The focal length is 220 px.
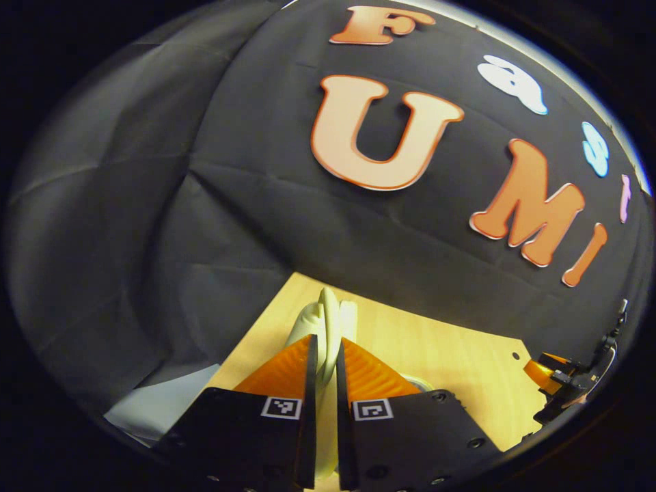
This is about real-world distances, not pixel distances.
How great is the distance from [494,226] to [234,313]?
3.068 ft

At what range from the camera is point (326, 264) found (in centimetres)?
68.5

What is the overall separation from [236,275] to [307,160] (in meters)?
0.50

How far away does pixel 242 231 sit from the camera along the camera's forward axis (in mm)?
667

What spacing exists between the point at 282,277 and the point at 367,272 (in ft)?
0.99

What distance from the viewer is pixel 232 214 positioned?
0.64 meters

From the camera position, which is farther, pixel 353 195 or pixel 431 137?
pixel 353 195

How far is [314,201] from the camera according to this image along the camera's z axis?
57.3 centimetres

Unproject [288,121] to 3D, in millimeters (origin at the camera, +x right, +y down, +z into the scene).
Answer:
(-102, -360, 466)

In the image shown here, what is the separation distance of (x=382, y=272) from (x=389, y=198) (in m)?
0.27

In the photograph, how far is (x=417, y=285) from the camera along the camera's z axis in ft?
2.13

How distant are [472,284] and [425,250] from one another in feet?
0.76

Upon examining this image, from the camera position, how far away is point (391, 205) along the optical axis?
0.53m

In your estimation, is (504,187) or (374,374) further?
(504,187)

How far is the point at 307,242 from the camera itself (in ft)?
2.14

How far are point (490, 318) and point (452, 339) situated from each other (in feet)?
0.61

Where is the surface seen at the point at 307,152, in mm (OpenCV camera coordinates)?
(-53, -270, 506)

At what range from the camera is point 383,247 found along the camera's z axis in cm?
60.3

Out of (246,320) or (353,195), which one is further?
(246,320)

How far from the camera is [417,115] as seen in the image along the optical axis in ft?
1.28

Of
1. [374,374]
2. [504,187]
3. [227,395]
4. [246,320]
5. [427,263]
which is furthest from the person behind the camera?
[246,320]

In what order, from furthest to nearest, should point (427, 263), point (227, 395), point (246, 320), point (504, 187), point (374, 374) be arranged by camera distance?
point (246, 320)
point (427, 263)
point (504, 187)
point (374, 374)
point (227, 395)

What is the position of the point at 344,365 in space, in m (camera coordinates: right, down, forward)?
(0.009, 0.074, 0.103)
